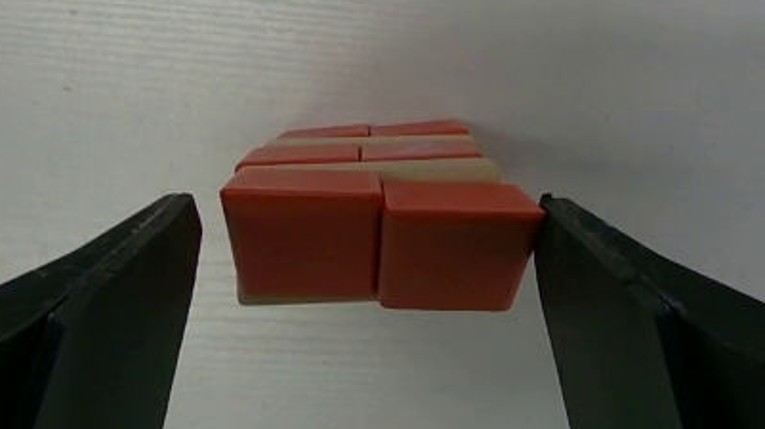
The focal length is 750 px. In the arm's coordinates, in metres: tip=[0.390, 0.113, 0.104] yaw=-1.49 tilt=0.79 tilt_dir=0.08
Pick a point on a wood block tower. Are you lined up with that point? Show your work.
Wood block tower: at (378, 216)
Spot straight below the gripper: (361, 212)
Gap right in the image ≈ 0.003 m
Gap up in the image ≈ 0.002 m
Image right, in the arm's axes = (cos(yaw), sin(yaw)) = (cos(-1.49), sin(-1.49)) = (0.081, -0.997)
Image up, in the arm's axes = (-sin(yaw), cos(yaw)) = (0.997, 0.081)
Move = gap right × image right + gap up × image up = 0.003 × (0.081, -0.997) + 0.002 × (0.997, 0.081) = (0.002, -0.003) m
Target = tip + move = (0.390, 0.113) + (0.002, -0.003) = (0.392, 0.110) m
Length of the move = √(0.002² + (-0.003)²) = 0.004 m
Lined up (within 0.02 m)? 0.004 < 0.02, so yes
